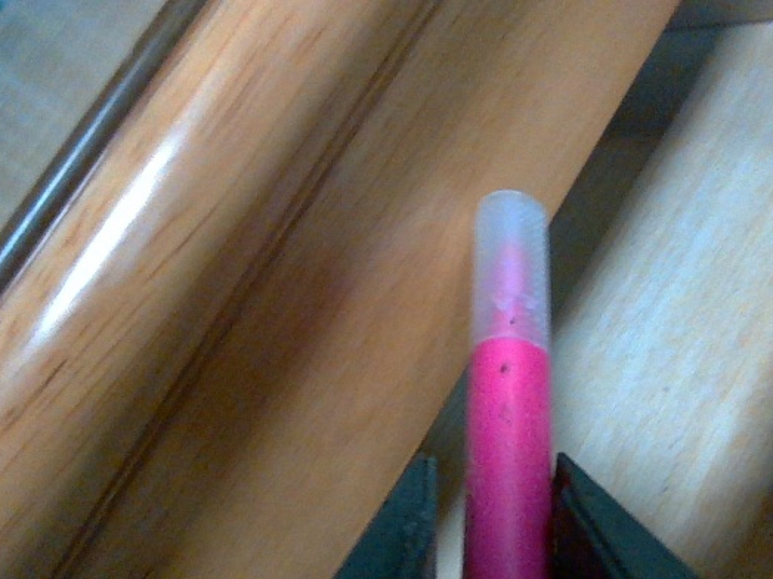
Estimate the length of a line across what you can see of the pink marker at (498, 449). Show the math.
Actual span ≈ 1.3 cm
Endpoints: (467, 449), (550, 449)
Apparent span = 550 − 467 = 83 px
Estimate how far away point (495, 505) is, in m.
0.089
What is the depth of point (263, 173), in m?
0.077
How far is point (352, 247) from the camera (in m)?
0.098
